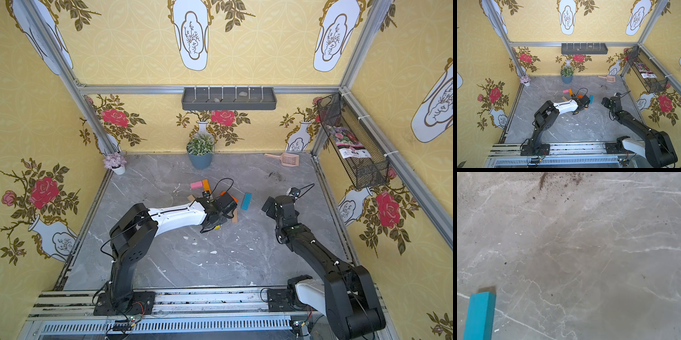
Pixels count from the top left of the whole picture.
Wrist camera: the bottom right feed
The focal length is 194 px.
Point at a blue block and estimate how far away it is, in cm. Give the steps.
Location: (478, 334)
Edges: (463, 335), (491, 338)
Size in the image = √((491 − 463)² + (338 − 335)²) = 28 px
Actual size ≈ 3.3 cm
Distance from the camera = focal length × actual size / size in the image = 194 × 3.3 / 28 = 22.9 cm
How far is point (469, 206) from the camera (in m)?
0.36
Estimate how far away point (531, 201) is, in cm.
30.3
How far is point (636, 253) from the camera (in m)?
0.21
